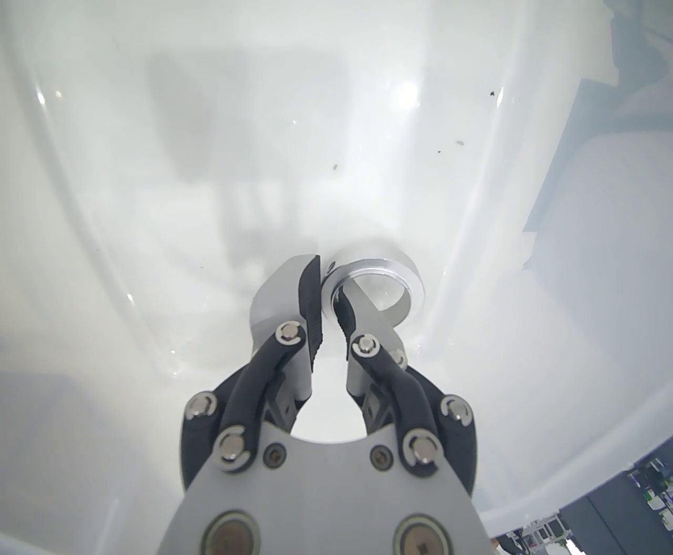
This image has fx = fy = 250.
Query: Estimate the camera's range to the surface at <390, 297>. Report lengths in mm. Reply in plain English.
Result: Maybe 137 mm.
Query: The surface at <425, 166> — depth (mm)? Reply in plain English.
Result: 106 mm from the camera.
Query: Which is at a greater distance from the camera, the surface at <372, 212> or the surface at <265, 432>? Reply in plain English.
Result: The surface at <372, 212> is further.
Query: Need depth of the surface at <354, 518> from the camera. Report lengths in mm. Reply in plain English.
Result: Around 48 mm.
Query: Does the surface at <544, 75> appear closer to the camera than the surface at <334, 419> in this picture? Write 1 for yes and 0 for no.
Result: 1
